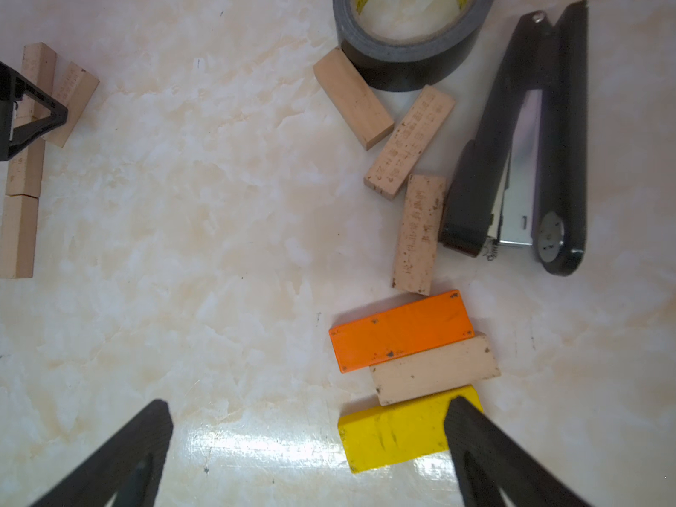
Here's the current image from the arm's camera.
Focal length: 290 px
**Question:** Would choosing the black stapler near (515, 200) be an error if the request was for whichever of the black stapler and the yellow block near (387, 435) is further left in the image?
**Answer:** yes

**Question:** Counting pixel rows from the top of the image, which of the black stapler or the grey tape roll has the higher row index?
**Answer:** the black stapler

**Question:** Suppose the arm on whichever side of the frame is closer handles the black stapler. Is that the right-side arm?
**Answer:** yes

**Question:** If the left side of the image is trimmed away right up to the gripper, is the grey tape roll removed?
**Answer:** no

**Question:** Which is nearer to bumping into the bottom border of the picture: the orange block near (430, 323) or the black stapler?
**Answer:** the orange block

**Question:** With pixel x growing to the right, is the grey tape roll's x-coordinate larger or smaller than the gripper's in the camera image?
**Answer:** larger

